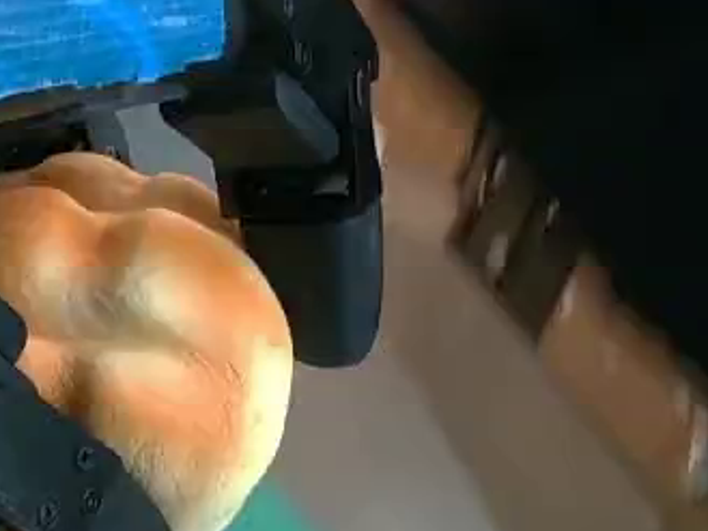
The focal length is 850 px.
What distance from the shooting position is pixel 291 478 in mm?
1814

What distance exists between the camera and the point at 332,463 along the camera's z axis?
1931mm

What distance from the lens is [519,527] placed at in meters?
2.00

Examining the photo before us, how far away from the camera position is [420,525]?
1.85 metres

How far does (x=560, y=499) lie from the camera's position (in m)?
2.21

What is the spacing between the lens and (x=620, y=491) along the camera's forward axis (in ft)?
7.79

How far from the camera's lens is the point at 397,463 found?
2.04 metres

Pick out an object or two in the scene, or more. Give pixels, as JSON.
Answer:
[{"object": "roll", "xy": [136, 349]}]

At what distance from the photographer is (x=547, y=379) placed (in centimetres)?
289.3
